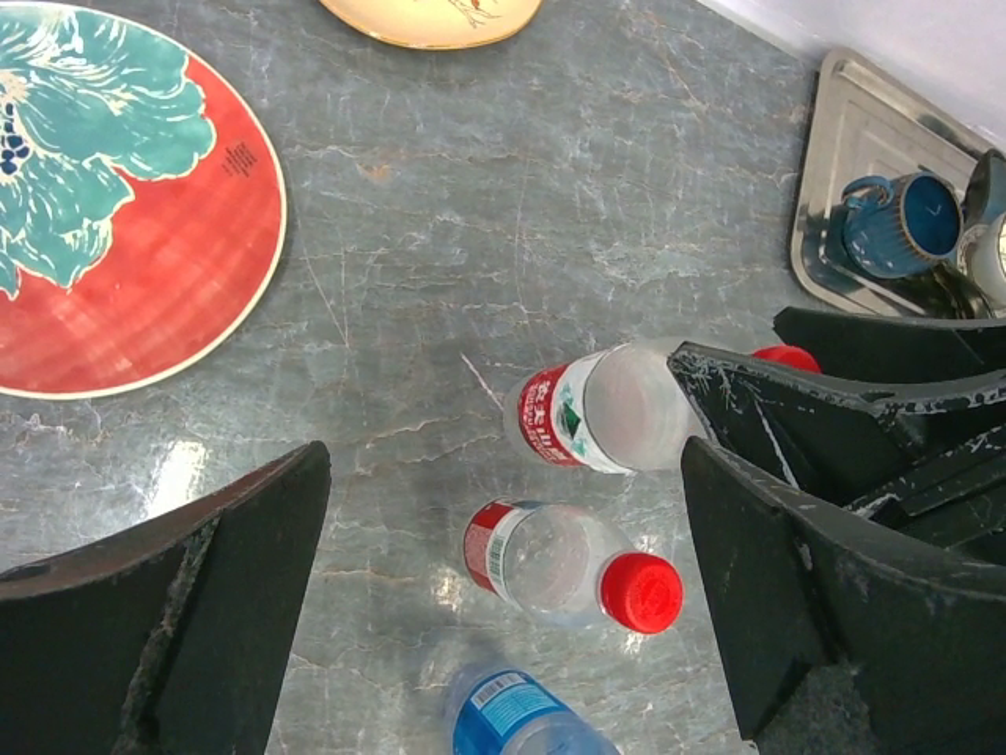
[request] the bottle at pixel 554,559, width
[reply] Around 5.7 centimeters
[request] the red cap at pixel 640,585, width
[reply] Around 3.5 centimeters
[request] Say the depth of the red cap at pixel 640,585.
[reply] Around 25.0 centimeters
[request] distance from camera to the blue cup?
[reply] Around 50.3 centimeters
